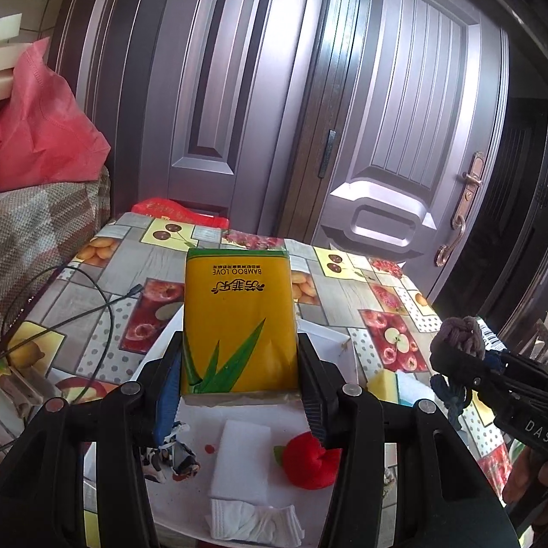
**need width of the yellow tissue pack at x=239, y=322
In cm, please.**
4.7 cm

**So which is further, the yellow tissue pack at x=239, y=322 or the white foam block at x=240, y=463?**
The white foam block

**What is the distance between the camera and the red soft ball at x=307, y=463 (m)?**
0.201 m

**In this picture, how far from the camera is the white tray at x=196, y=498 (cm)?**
18.7 cm

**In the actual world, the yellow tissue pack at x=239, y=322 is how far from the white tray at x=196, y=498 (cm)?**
21.8 cm

